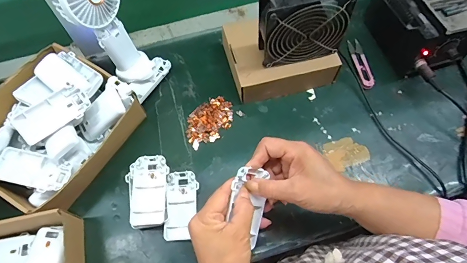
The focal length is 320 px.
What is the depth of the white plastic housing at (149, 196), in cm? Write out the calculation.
Opposite edges: (148, 156), (150, 227)
Real size: about 9.9 cm
Apparent size = sqrt((150 - 148)^2 + (227 - 156)^2) = 71 px
Depth = focal length * real size / apparent size = 320 * 9.9 / 71 = 44.6 cm
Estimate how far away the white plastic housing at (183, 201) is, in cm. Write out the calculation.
Opposite edges: (183, 171), (179, 240)
Real size: about 10.0 cm
Apparent size = sqrt((183 - 179)^2 + (240 - 171)^2) = 69 px
Depth = focal length * real size / apparent size = 320 * 10.0 / 69 = 46.4 cm
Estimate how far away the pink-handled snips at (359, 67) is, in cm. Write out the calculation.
Opposite edges: (349, 40), (367, 89)
Real size: about 9.1 cm
Apparent size = sqrt((367 - 349)^2 + (89 - 40)^2) = 52 px
Depth = focal length * real size / apparent size = 320 * 9.1 / 52 = 56.0 cm
